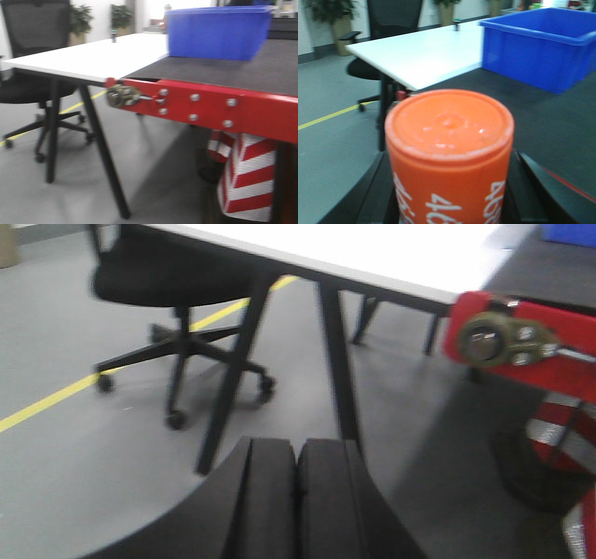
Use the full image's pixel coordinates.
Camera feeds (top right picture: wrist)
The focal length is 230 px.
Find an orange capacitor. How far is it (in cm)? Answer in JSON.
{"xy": [449, 150], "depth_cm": 7.1}
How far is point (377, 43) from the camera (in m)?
1.352
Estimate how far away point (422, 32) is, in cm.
162.4
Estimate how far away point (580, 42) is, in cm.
60.2
